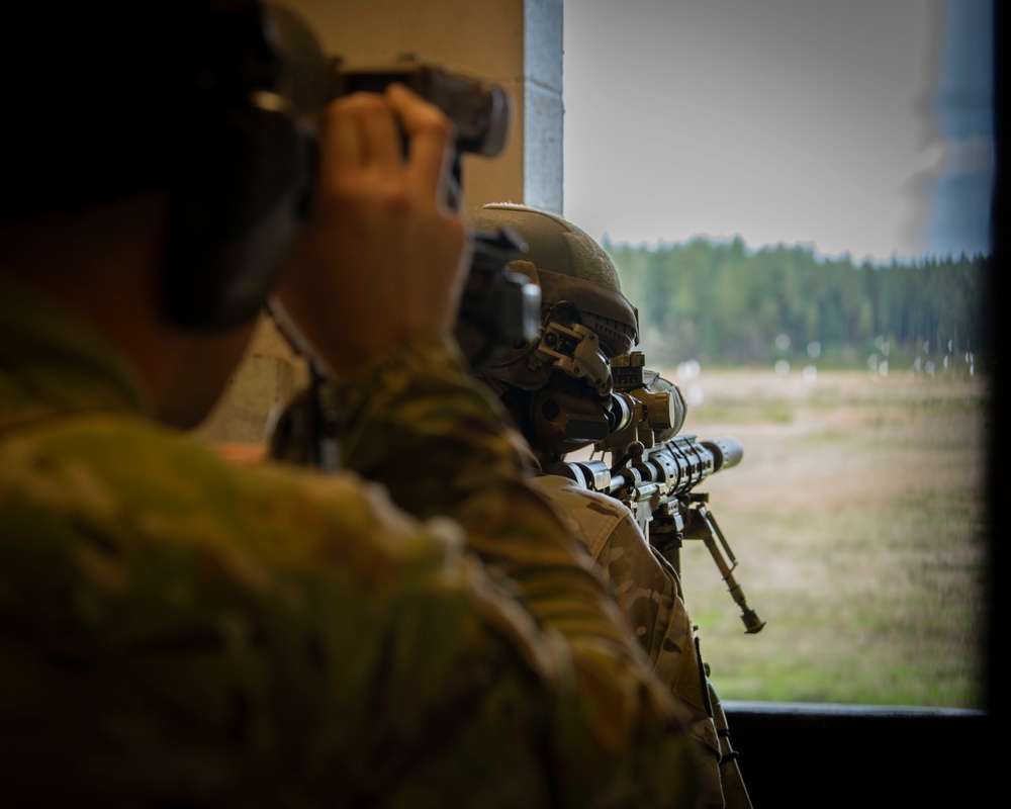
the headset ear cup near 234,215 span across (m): 0.06
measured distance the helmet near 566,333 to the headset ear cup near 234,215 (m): 0.68
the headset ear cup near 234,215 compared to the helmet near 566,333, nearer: headset ear cup
